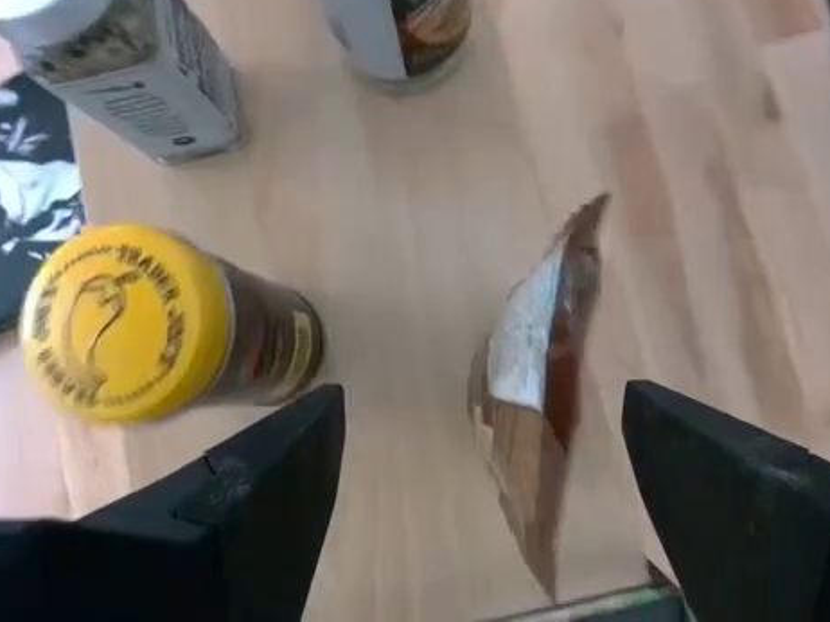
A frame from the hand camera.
> Shift the hand to face the lid at (36, 8): how much over and up or down?
4.4 in to the left, 3.0 in up
> Need the vertical delta between the gripper's pointing axis and the white-lidded jar at (105, 31) in end-effector coordinates.
2.8 in up
> distance left right from fingers to the white-lidded jar at (105, 31)?
4.0 in to the left
